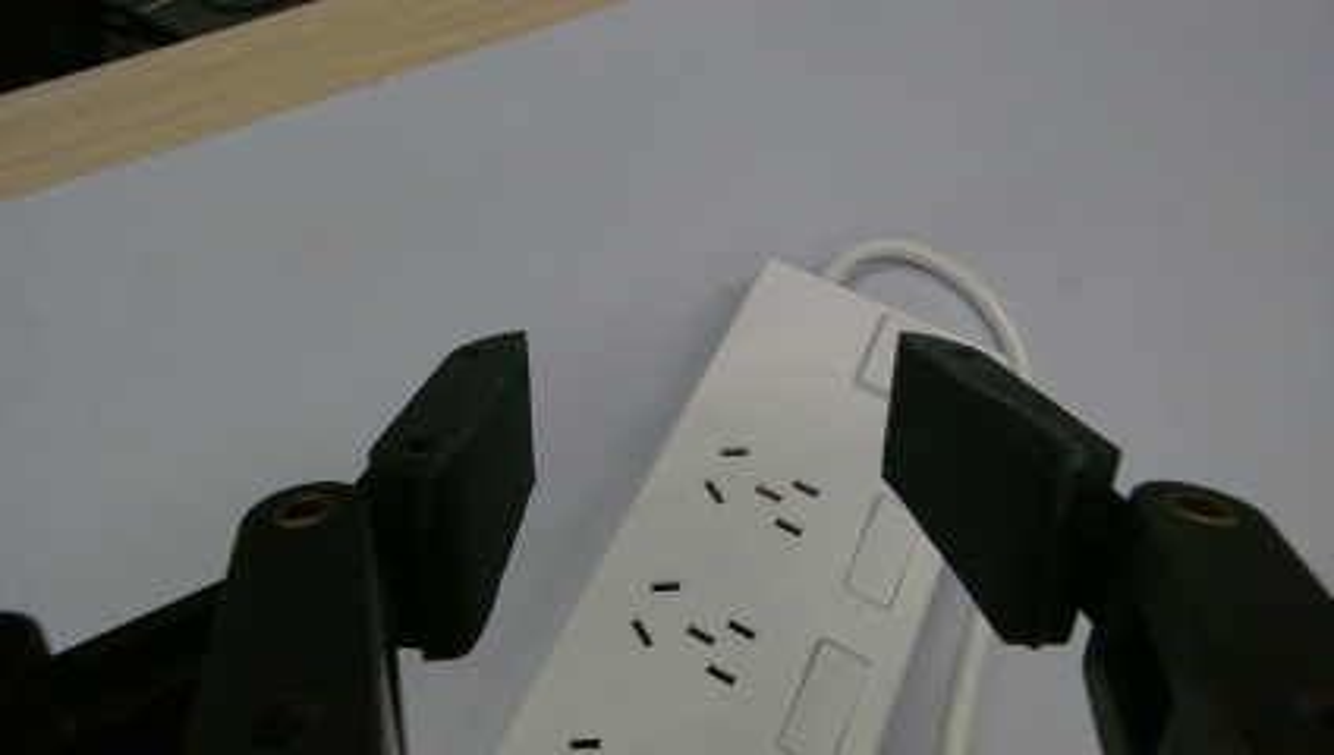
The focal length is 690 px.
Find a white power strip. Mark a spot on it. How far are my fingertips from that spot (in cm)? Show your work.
Where the fingertips would meet: pixel (728, 390), depth ≈ 11.2 cm
White power strip: pixel (734, 646), depth ≈ 18.1 cm
Forward = object depth - fingertip depth = 18.1 - 11.2 = 6.9 cm
Right of the fingertips ≈ 0.8 cm
Down from the fingertips ≈ 6.9 cm
Straight-line distance = sqrt(forward^2 + right^2 + down^2) = sqrt(6.9^2 + 0.8^2 + 6.9^2) = 9.8 cm
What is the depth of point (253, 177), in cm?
28.3
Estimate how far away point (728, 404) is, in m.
0.21
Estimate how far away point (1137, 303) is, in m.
0.25
